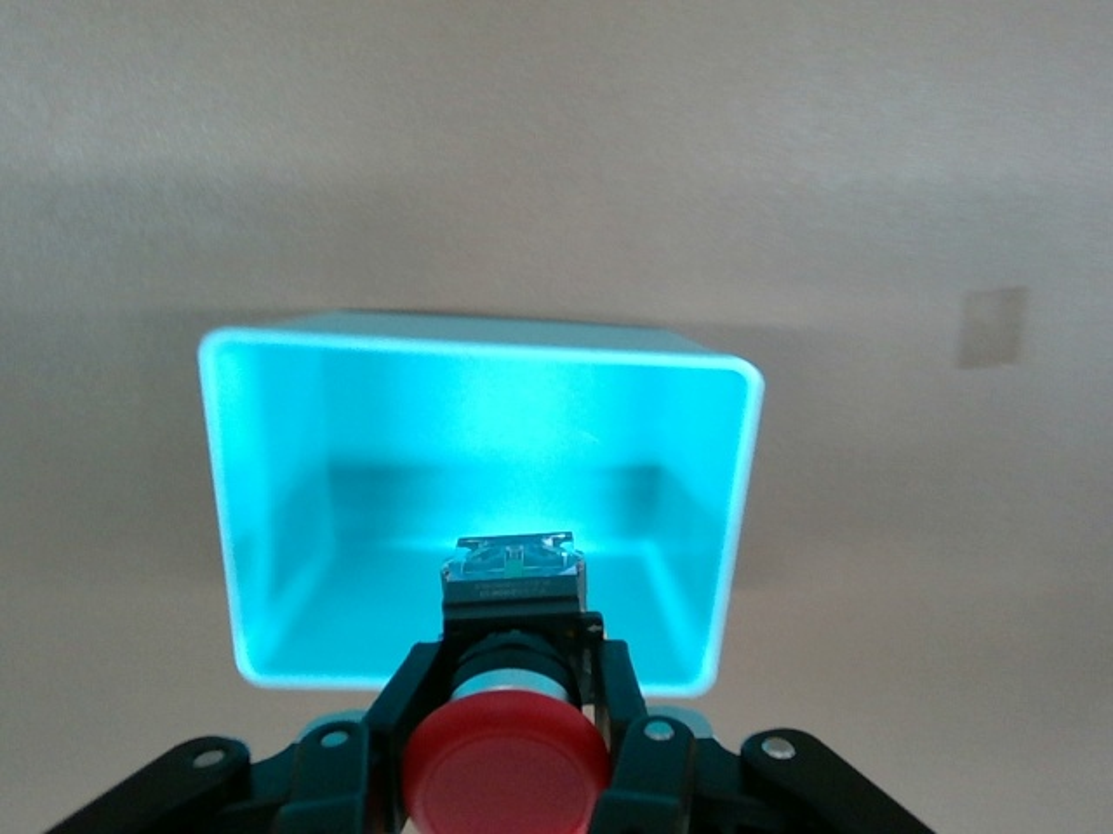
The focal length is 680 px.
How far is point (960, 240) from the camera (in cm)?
23.6
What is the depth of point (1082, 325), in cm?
24.8
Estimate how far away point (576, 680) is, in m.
0.148
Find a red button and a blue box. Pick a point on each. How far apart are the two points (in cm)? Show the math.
Red button: pixel (515, 763), depth: about 11.5 cm
Blue box: pixel (376, 438), depth: about 25.1 cm
Offset across the image: about 8.1 cm
Depth offset = 25.1 - 11.5 = 13.6 cm
Straight-line distance = sqrt(offset across the image^2 + depth offset^2) = sqrt(8.1^2 + 13.6^2) = 15.8 cm
